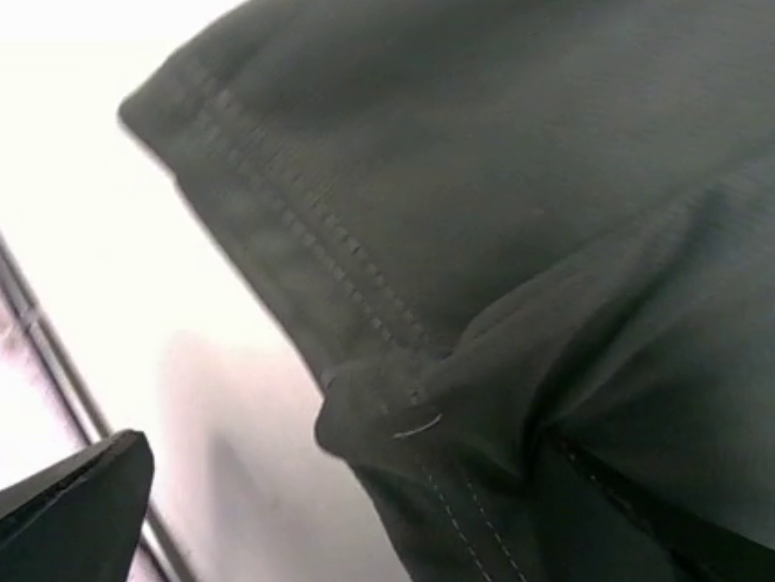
approach-axis distance from the jaw tips to the cloth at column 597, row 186 ... 2.8 centimeters
the cloth L/R of the jaws ... right
